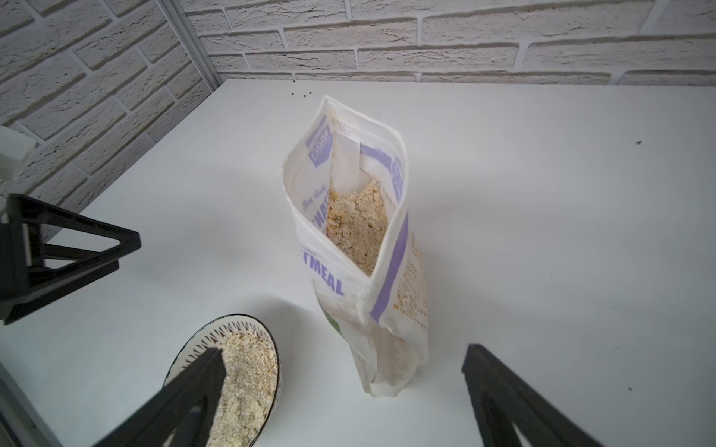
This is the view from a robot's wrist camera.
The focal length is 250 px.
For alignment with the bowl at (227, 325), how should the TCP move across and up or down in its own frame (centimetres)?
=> left 12.7 cm, down 12.4 cm
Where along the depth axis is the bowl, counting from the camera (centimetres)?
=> 26.5 cm
